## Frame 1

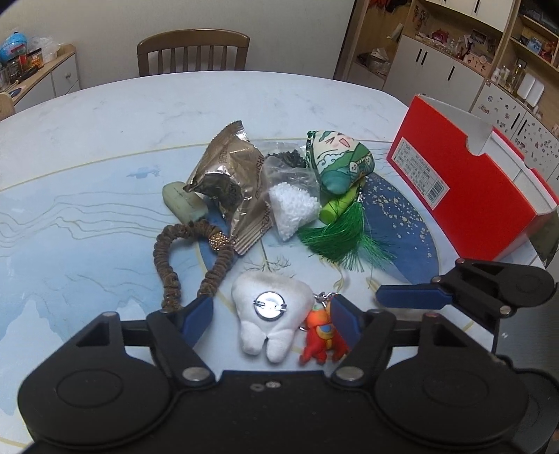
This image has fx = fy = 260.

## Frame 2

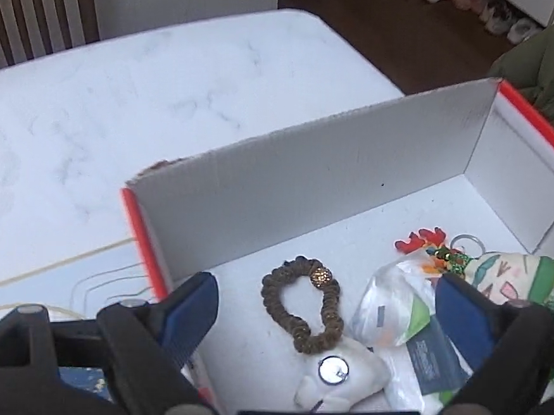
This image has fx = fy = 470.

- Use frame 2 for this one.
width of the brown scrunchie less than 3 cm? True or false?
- false
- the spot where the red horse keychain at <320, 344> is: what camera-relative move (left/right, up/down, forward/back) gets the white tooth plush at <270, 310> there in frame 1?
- 3.1 cm to the right; 2.3 cm down; 0.2 cm forward
